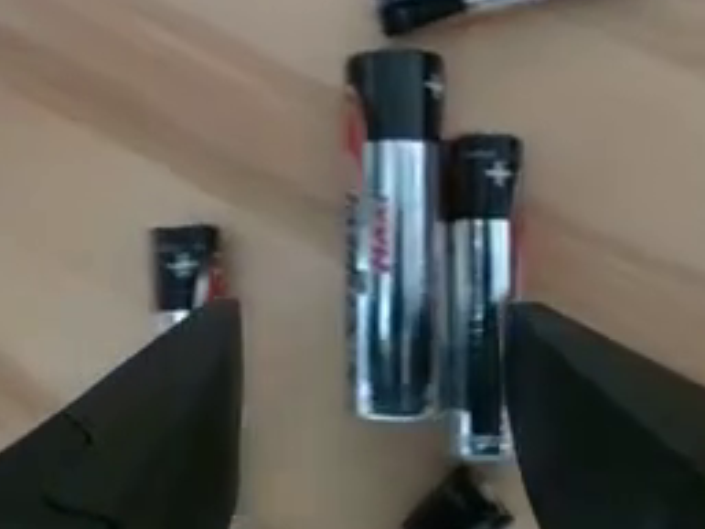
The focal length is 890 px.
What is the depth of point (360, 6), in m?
0.13
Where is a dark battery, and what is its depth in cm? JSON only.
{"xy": [481, 171], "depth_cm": 11.9}
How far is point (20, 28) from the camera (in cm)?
14.3
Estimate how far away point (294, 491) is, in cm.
12.7
